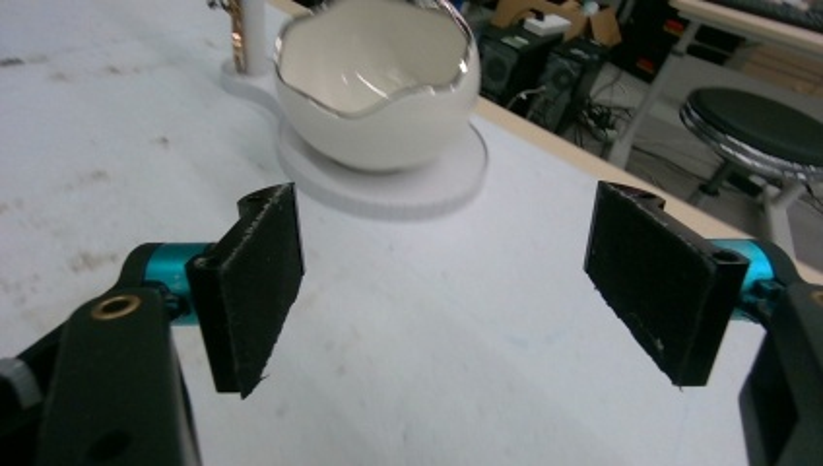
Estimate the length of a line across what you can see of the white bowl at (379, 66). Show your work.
True span ≈ 12.2 cm
Edge pixels: (276, 85), (478, 85)
Span in pixels = 478 - 276 = 202 px
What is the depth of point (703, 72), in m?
1.593
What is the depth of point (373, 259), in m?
0.258
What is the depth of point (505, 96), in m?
1.649
